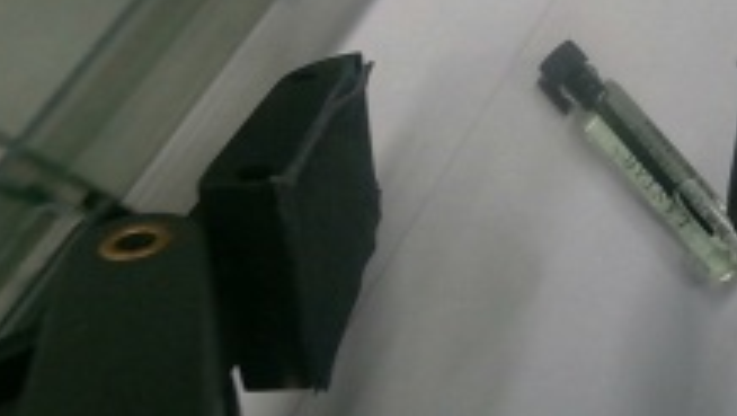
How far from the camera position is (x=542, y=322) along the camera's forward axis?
12.7 centimetres

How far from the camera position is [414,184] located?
0.427ft

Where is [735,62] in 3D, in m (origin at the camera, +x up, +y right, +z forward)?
(0.029, 0.073, 0.135)

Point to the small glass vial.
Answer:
(647, 167)

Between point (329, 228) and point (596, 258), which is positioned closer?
point (329, 228)

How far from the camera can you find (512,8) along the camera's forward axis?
136 millimetres

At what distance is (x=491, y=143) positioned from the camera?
132 mm

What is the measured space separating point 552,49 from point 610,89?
1.4cm

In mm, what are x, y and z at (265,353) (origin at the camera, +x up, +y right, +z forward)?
(-16, -11, 86)

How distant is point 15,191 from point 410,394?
0.066 m

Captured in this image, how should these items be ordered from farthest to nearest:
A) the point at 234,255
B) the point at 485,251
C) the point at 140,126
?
1. the point at 485,251
2. the point at 140,126
3. the point at 234,255

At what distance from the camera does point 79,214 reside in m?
0.097

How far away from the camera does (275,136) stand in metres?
0.087

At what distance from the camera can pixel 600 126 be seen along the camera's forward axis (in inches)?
5.09

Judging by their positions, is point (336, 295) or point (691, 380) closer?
point (336, 295)

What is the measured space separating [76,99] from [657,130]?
3.66 inches

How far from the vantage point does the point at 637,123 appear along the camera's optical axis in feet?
0.416

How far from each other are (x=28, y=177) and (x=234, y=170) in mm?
26
